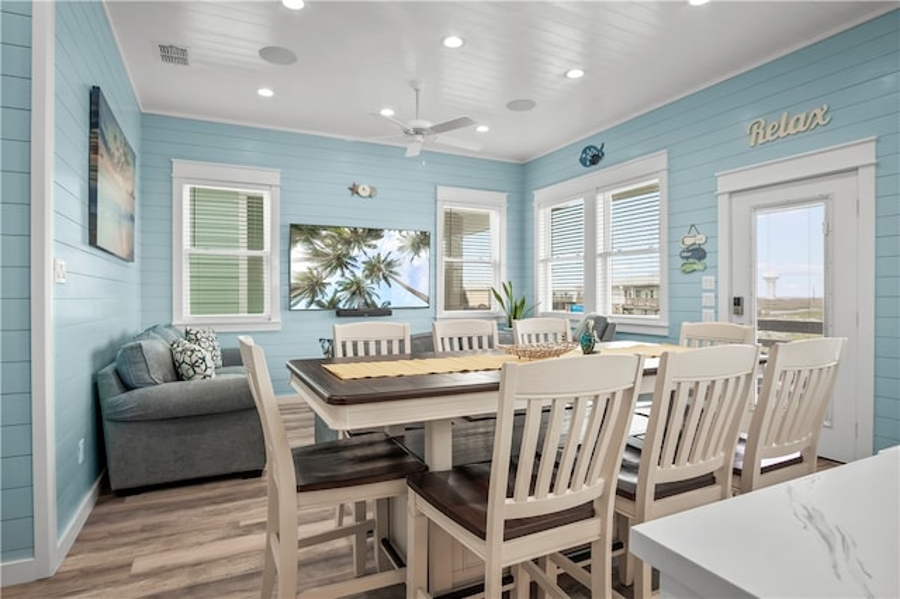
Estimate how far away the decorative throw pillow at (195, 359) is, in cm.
348.0
